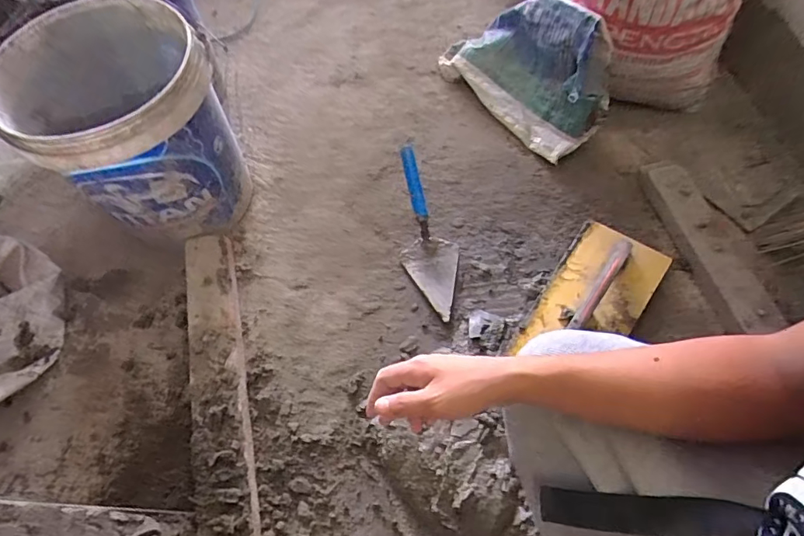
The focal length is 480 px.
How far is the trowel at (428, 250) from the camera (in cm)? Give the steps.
Edge pixels: (406, 144), (447, 322)
True size ≈ 32.5 cm
Size in pixels = √((447 − 406)² + (322 − 144)²) = 183 px
Distance from the camera = focal length × true size / size in pixels = 480 × 32.5 / 183 = 85.2 cm
